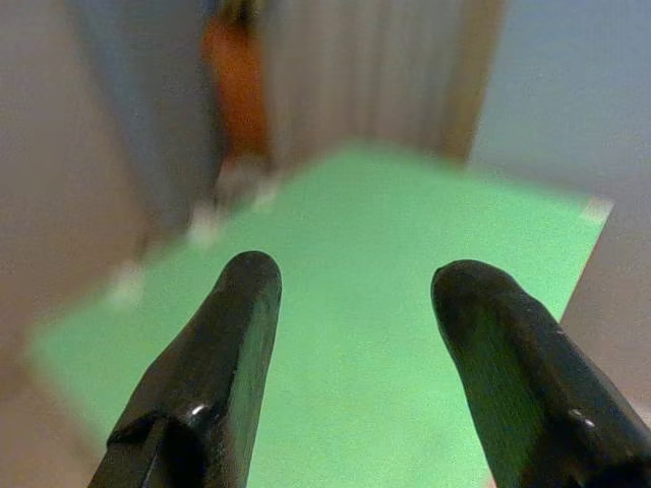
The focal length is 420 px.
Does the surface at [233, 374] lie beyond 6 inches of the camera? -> nope
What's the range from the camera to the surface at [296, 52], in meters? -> 0.820 meters
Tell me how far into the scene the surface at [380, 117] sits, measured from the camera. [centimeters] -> 81.9 centimeters
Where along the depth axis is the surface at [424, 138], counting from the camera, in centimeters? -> 80.7 centimeters
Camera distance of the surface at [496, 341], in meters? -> 0.073 meters
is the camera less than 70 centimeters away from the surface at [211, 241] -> yep
